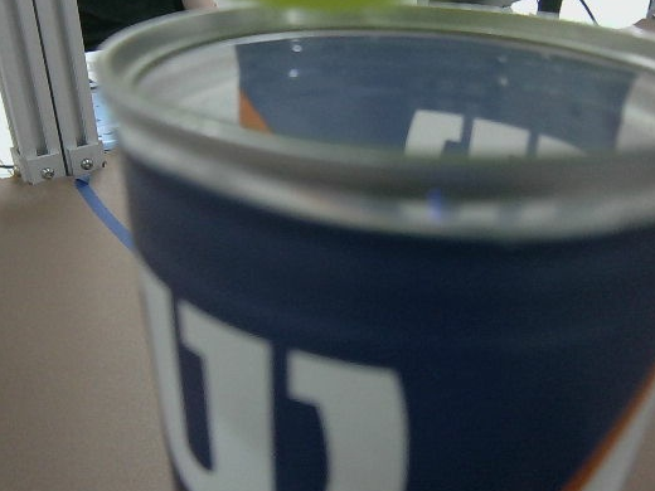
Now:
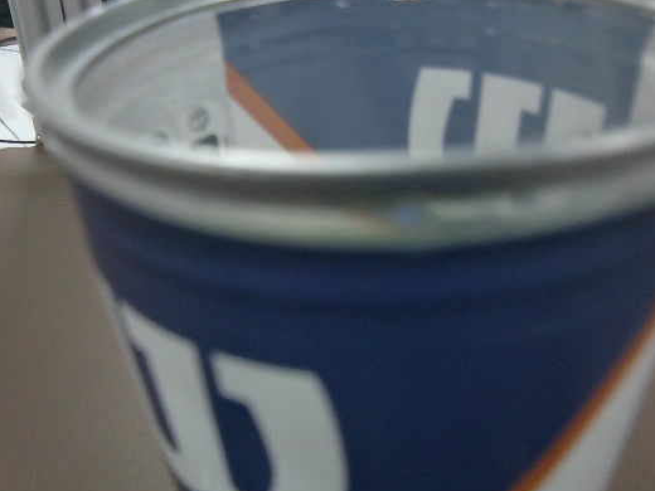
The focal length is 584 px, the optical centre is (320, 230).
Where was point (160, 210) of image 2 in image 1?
moved
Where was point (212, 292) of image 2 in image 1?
moved
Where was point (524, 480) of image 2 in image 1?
out of view
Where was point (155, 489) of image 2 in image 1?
out of view
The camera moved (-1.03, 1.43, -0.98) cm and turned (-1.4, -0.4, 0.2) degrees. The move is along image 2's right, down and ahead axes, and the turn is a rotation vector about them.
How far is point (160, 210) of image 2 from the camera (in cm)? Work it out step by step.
In image 1: it moved, so can't triangulate
Depth by eye: about 12.5 cm
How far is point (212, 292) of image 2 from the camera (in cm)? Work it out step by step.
In image 1: it moved, so can't triangulate
Depth by eye: about 12.4 cm
